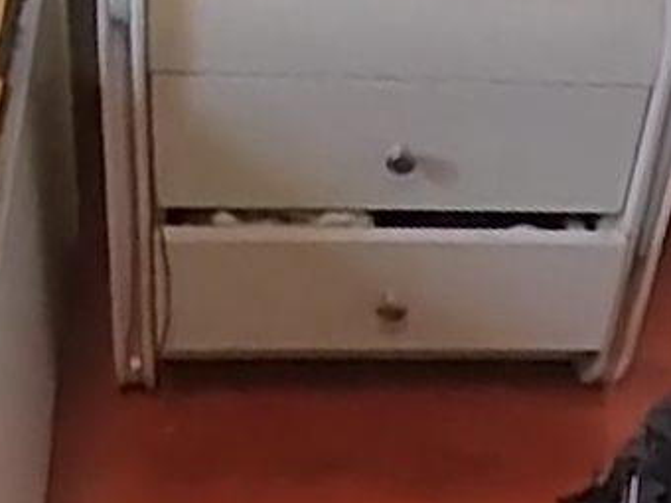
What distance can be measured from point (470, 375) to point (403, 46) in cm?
32.9

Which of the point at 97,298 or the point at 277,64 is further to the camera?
the point at 97,298

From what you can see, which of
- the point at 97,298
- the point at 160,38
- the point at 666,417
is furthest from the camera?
the point at 97,298

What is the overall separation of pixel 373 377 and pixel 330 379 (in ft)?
0.137

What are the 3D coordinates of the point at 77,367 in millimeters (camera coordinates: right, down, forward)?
(-240, 109, 1434)

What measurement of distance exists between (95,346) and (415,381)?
0.996 ft

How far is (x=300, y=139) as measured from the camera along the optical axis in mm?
1293

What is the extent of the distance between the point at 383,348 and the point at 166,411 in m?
0.220

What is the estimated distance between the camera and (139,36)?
124.9cm

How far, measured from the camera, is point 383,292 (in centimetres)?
135.0

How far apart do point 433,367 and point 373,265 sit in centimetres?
17.1

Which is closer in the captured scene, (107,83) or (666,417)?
(666,417)

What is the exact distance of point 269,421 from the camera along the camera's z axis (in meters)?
1.457

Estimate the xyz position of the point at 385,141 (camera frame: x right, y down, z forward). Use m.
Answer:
(0.043, -0.093, 1.286)

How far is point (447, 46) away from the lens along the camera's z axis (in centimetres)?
136.6

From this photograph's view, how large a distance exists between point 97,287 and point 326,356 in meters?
0.220

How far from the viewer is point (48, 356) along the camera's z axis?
1.365 metres

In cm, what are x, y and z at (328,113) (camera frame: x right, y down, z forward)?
(-0.5, -11.5, 127.9)

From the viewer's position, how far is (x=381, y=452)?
4.708 ft

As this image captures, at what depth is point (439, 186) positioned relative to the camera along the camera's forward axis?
1317 millimetres

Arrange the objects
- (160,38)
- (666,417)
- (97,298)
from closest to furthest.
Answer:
(666,417), (160,38), (97,298)

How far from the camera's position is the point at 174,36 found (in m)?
1.248

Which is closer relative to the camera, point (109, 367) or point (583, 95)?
point (583, 95)
